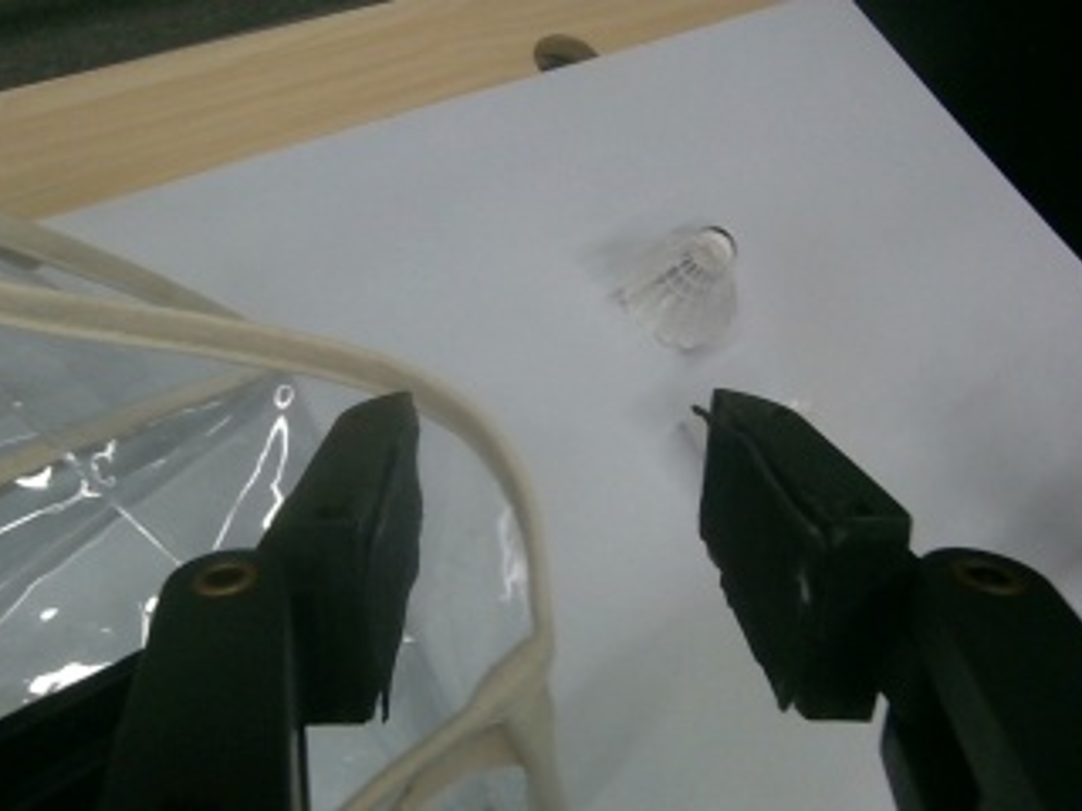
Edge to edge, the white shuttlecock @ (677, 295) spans 7cm.
